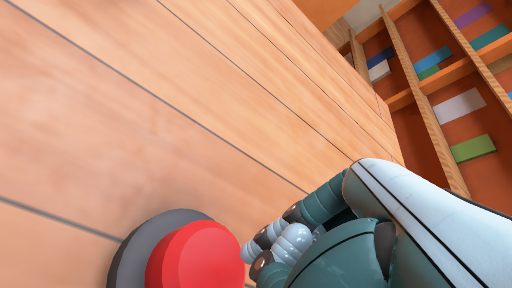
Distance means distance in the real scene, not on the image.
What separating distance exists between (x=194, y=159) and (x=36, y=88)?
0.387 ft

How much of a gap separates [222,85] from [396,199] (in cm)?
25.3

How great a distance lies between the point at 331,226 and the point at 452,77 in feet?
7.988

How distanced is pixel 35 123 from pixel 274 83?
0.286 m

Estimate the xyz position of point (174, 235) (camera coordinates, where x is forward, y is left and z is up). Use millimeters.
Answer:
(151, 46, -51)

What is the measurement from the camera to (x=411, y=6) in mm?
2867

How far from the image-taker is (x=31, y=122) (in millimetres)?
163

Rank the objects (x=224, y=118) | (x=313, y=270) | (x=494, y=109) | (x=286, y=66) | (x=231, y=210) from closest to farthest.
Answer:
(x=313, y=270) < (x=231, y=210) < (x=224, y=118) < (x=286, y=66) < (x=494, y=109)

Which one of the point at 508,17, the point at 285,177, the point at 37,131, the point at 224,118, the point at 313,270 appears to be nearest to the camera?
the point at 313,270

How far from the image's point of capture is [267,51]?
0.416 meters

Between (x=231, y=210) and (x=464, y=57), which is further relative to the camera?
(x=464, y=57)

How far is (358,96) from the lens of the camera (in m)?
0.635

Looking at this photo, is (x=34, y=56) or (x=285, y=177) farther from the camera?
(x=285, y=177)

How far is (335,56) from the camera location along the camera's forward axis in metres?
0.647

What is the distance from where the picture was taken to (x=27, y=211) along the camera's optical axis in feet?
0.474

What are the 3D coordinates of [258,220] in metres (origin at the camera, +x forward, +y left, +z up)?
(0.254, -0.002, -0.072)

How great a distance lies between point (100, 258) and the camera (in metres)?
0.157

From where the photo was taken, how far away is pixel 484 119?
179.6cm

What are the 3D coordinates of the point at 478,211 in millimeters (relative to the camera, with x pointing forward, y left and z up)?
(64, -53, -16)

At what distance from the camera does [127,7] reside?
25.7 centimetres

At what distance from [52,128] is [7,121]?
0.021 m

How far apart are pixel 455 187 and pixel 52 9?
1.842 metres

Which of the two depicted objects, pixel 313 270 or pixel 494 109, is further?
pixel 494 109
